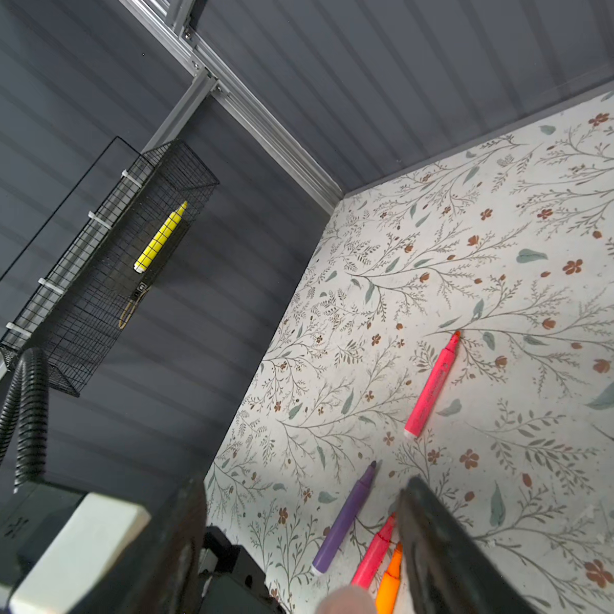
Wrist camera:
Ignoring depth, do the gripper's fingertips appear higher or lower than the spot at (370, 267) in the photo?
In the photo, the gripper's fingertips appear lower than the spot at (370, 267).

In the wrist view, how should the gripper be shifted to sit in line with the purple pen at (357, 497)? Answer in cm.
Move 6.0 centimeters right and 25.5 centimeters down to align with the purple pen at (357, 497).

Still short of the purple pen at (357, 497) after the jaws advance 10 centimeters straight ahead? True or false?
True.

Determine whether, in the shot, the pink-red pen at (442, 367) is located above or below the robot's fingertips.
The pink-red pen at (442, 367) appears above the robot's fingertips in the shot.

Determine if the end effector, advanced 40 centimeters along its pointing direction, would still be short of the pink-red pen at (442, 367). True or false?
False.

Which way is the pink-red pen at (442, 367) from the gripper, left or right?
My answer: right.

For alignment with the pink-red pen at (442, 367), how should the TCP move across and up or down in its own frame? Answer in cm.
The in-plane displacement from the gripper axis to the pink-red pen at (442, 367) amounts to 15.4 centimeters right and 14.1 centimeters down.

